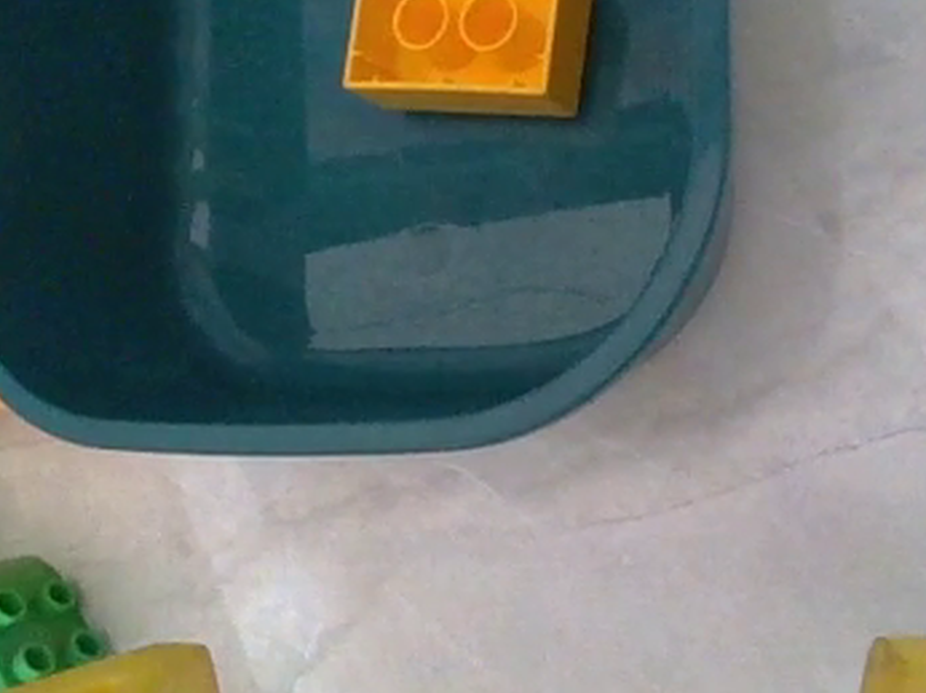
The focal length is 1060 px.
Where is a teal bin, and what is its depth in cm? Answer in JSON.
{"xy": [207, 255], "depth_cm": 26.0}
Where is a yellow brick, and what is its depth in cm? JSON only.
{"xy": [464, 28], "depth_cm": 21.8}
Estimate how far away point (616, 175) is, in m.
0.226
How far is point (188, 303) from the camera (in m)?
0.255
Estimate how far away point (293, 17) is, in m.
0.262
